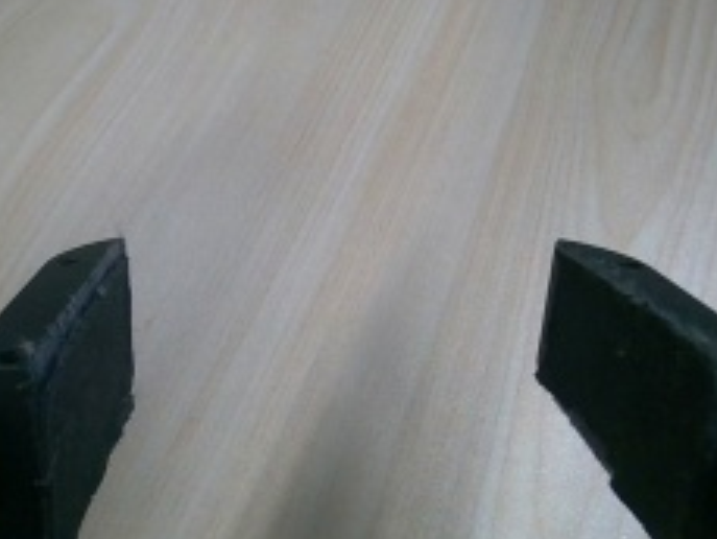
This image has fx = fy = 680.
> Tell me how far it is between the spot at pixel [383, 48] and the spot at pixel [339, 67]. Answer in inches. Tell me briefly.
Best guess: 0.6 inches.
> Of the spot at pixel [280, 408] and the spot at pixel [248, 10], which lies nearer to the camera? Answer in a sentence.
The spot at pixel [280, 408] is the nearer one.
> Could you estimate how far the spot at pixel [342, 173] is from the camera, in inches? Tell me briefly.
Close to 7.4 inches.
